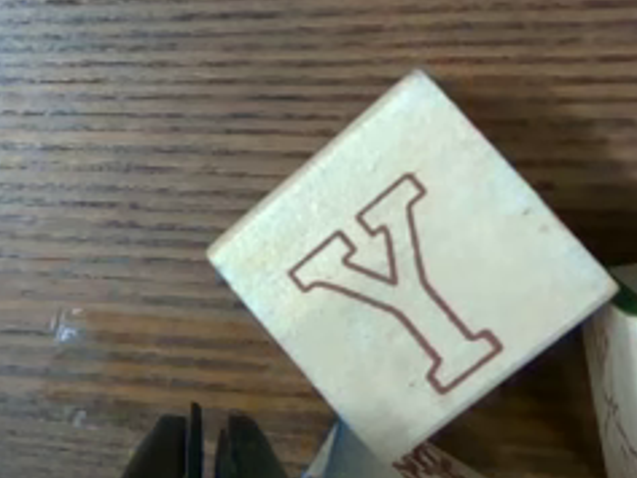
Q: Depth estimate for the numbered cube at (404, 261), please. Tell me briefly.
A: Along the camera's viewing axis, the numbered cube at (404, 261) is 8.9 centimetres out.
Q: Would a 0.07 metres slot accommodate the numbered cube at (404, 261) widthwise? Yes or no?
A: Yes
